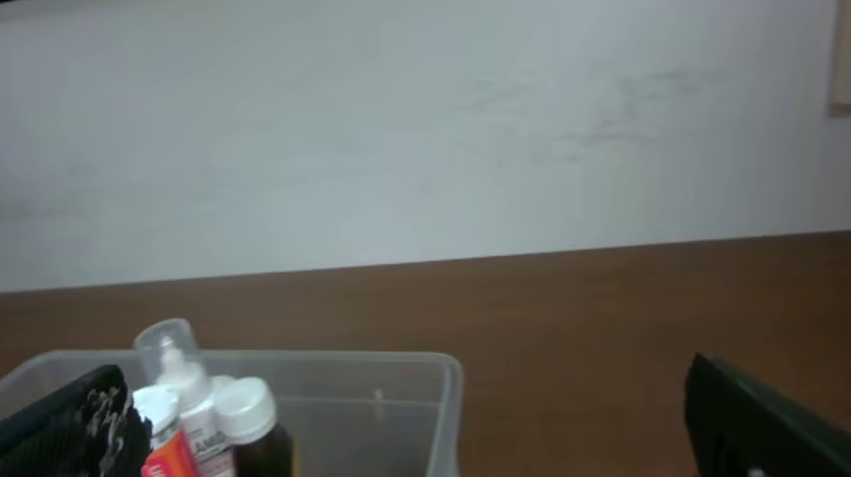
I need the offset from my fingertips to the container at column 367, row 403 along my own left/right, up/down and forward/back axes.
[a] left by 1.3 cm, down by 18.5 cm, forward by 17.9 cm [b] left by 1.3 cm, up by 18.5 cm, forward by 17.9 cm
a
